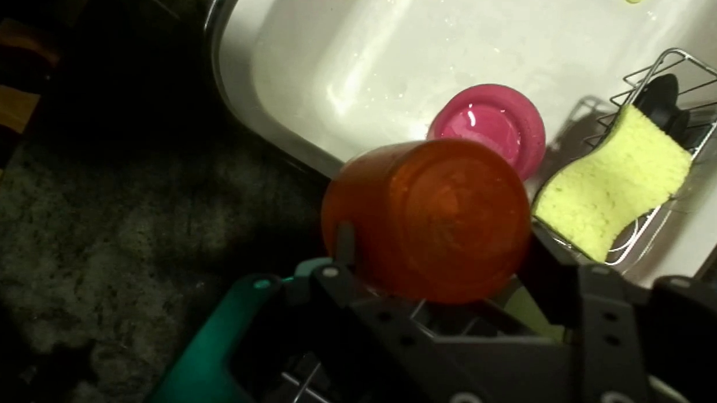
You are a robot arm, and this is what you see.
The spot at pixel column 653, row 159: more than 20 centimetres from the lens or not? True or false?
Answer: true
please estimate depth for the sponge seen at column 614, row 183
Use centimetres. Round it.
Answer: 34 centimetres
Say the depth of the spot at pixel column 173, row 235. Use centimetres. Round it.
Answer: 32 centimetres
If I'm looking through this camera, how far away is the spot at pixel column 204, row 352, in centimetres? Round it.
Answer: 9 centimetres
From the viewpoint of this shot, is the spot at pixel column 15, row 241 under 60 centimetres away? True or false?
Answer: true
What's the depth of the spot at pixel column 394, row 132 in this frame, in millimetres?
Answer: 510 millimetres
